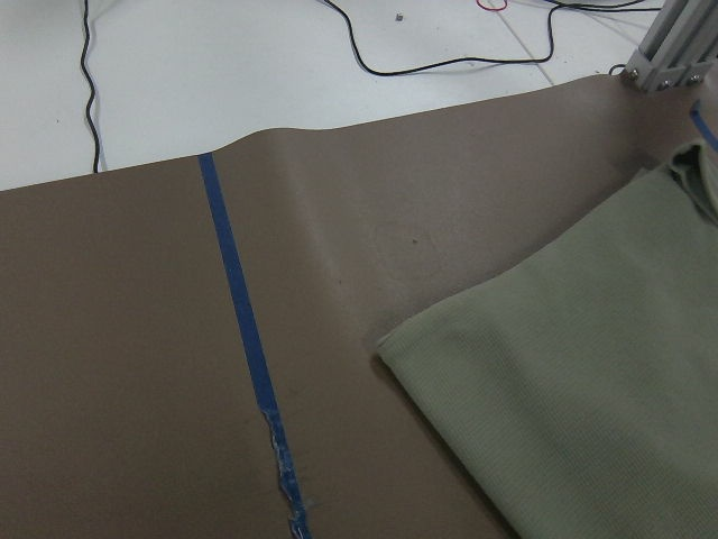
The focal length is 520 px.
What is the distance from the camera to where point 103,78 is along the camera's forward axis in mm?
568

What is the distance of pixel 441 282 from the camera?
0.340 metres

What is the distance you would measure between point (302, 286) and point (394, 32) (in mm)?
449

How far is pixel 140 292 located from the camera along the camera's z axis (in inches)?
12.65

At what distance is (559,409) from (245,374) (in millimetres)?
181

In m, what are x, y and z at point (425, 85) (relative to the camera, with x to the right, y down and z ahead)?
(0.076, -0.215, 0.601)

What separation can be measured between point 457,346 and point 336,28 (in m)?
0.483

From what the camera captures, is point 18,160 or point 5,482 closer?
point 5,482

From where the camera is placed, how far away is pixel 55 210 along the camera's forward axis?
1.141ft

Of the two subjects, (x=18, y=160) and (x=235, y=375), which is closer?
(x=235, y=375)

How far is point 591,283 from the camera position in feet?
1.137

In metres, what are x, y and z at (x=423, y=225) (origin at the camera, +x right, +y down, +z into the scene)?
(0.044, -0.033, 0.362)

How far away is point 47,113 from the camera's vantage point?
1.752 ft

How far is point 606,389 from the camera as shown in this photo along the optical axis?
0.308m

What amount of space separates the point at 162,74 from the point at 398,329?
0.435m

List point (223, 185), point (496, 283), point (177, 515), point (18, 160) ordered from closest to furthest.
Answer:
point (177, 515)
point (496, 283)
point (223, 185)
point (18, 160)

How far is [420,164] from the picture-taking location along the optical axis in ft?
1.284

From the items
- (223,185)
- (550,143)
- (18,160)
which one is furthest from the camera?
(18,160)

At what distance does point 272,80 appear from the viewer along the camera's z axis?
0.586m

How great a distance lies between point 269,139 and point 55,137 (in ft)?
0.888

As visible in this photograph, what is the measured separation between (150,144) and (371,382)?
364mm

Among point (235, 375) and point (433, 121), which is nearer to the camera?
point (235, 375)

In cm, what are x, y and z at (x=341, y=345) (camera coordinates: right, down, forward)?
(-1.1, 4.4, 31.2)
